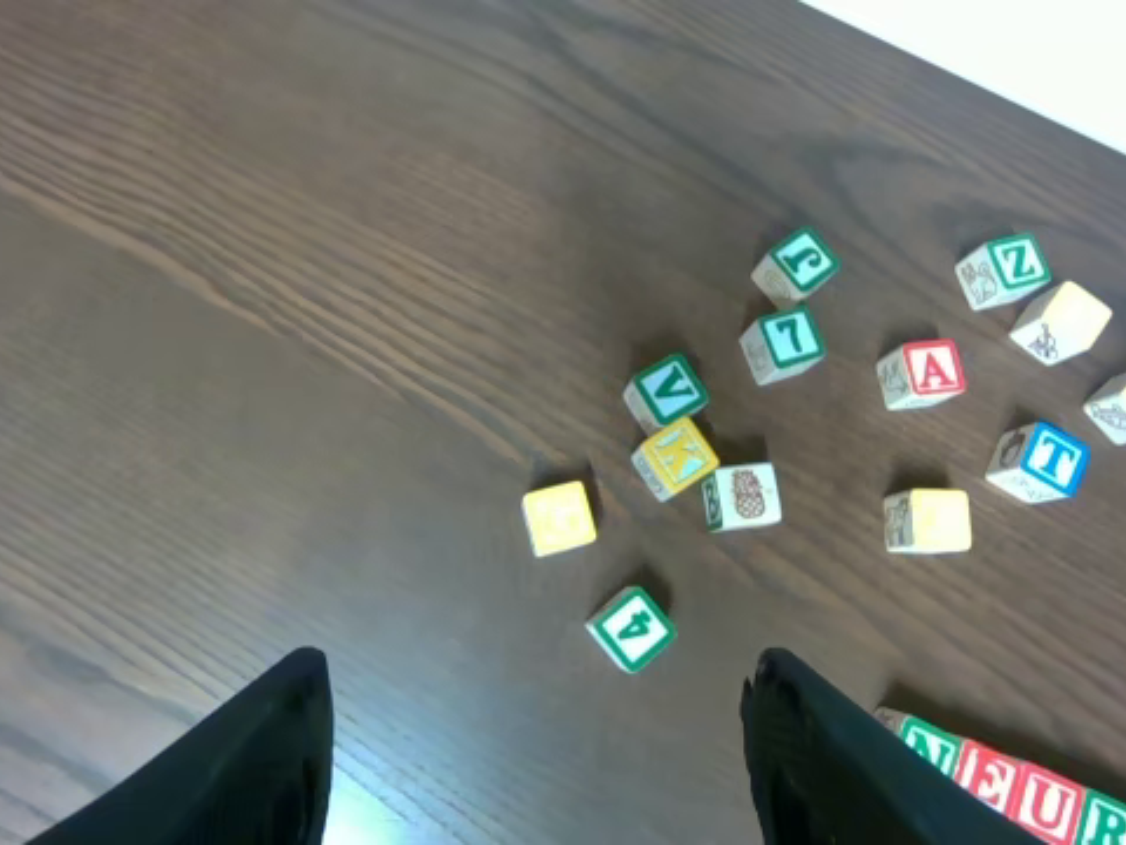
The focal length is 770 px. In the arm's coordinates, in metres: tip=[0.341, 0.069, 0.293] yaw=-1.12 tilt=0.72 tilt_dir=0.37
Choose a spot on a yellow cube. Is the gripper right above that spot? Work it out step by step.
Yellow cube: pixel (557, 505)
Spot straight below the gripper: (487, 640)
Error right in the image ≈ 0.032 m
Error up in the image ≈ 0.063 m
Image right, in the arm's axes = (cos(yaw), sin(yaw)) = (cos(-1.12), sin(-1.12)) = (0.436, -0.900)
Image up, in the arm's axes = (-sin(yaw), cos(yaw)) = (0.900, 0.436)
Move = error right * image right + error up * image up = 0.032 * (0.436, -0.900) + 0.063 * (0.900, 0.436) = (0.071, -0.001) m
New position = tip + move = (0.341, 0.069) + (0.071, -0.001) = (0.412, 0.068) m
Distance to move = sqrt(0.071^2 + (-0.001)^2) = 0.071 m
Lined up (within 0.02 m)? 0.071 >= 0.02, so no
